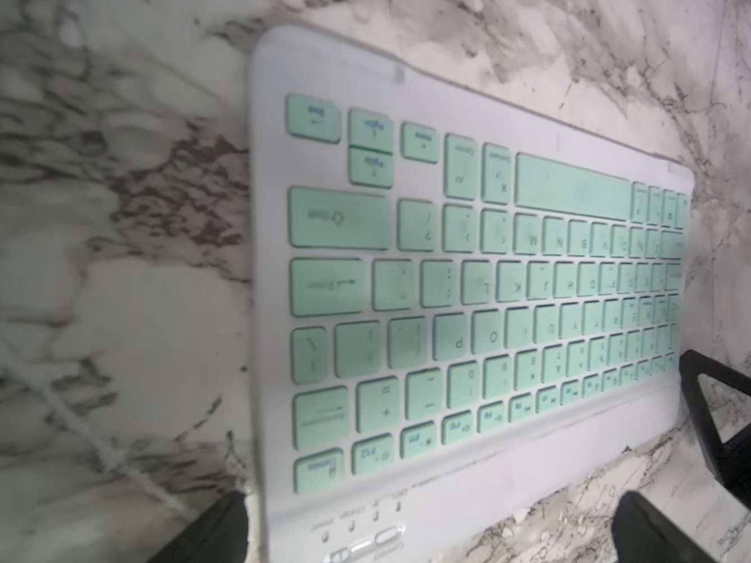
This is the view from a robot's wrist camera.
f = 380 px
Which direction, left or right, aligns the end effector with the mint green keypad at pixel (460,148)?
right
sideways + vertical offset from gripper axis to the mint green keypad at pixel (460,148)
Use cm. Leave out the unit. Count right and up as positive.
1, 7
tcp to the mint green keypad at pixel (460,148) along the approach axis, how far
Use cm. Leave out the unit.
7
